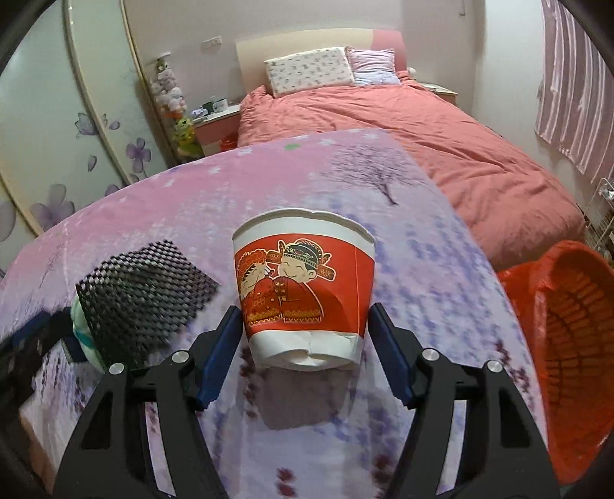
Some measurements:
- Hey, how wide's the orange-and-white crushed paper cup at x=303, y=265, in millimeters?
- The orange-and-white crushed paper cup at x=303, y=265: about 65 mm.
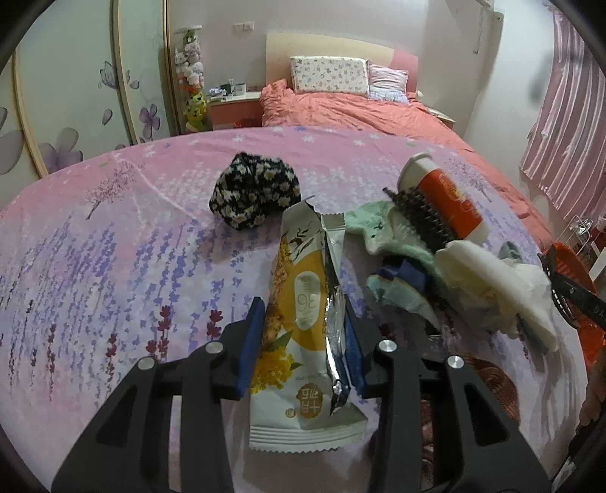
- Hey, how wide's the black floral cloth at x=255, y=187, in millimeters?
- The black floral cloth at x=255, y=187: about 72 mm.
